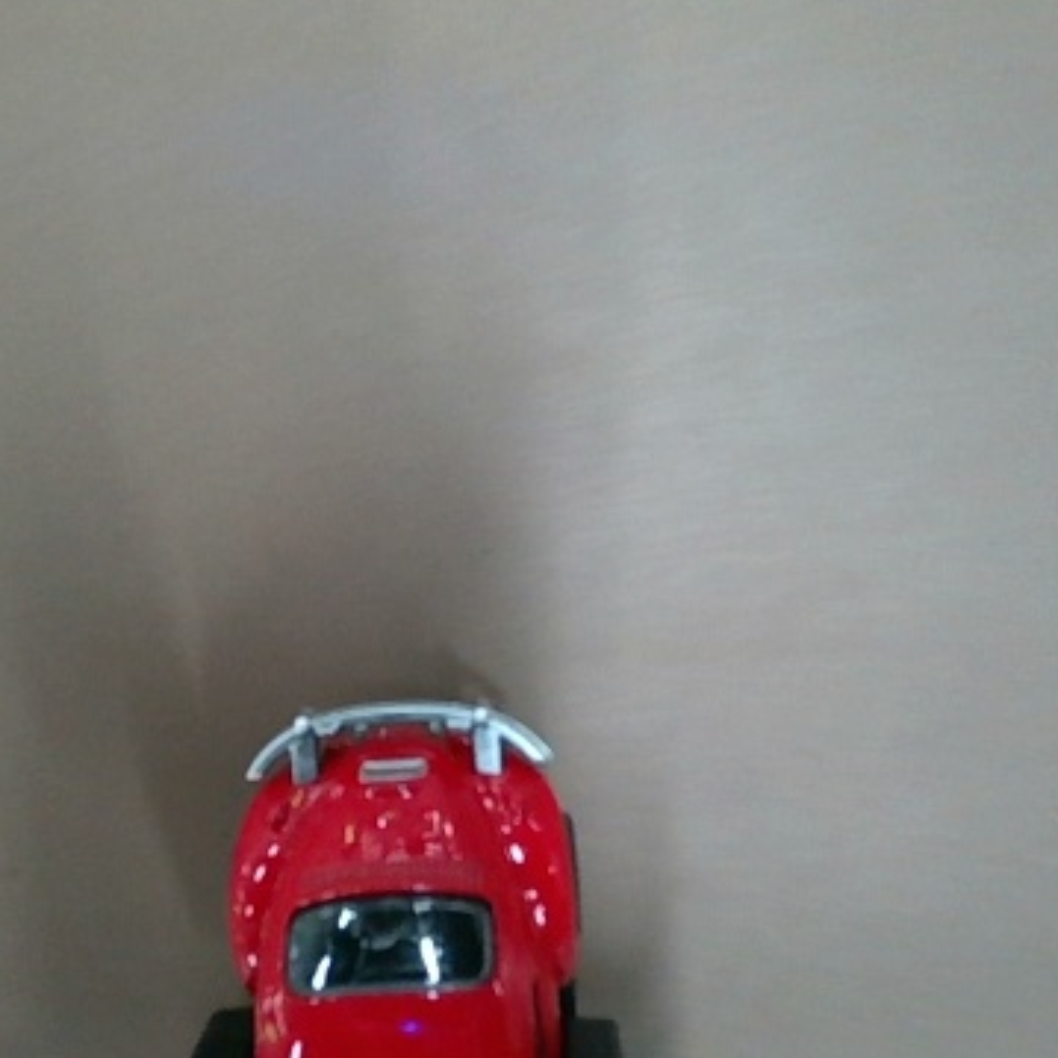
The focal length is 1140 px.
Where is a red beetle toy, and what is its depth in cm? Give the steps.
Position in the image: (405, 1050)
Endpoints: (251, 1038), (564, 1038)
Size in the image = 564 - 251 = 313 px
True size ≈ 3.9 cm
Distance from the camera = focal length × true size / size in the image = 1140 × 3.9 / 313 = 14.2 cm
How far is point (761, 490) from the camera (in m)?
0.16
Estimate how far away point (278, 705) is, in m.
0.16
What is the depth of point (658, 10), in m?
0.15
